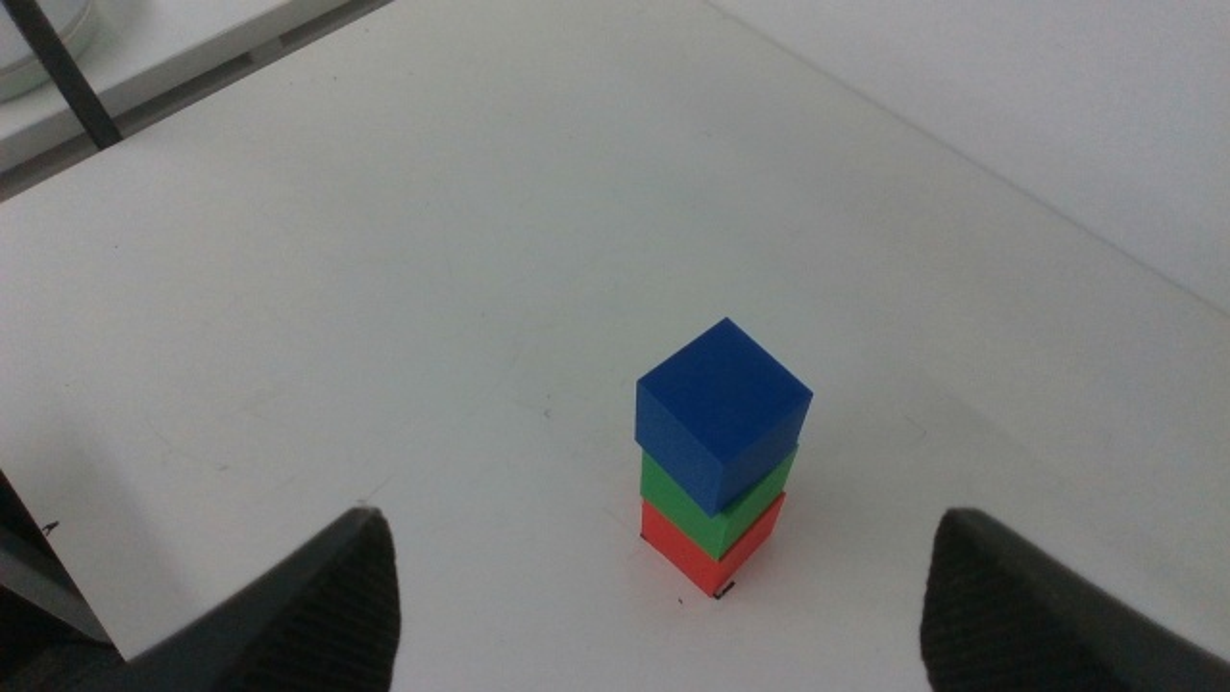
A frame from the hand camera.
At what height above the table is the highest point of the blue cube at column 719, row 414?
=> roughly 15.2 centimetres
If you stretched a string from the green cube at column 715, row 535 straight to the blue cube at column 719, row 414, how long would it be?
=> roughly 7.8 centimetres
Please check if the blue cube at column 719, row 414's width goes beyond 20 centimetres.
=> no
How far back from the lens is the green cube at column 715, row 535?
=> roughly 38.7 centimetres
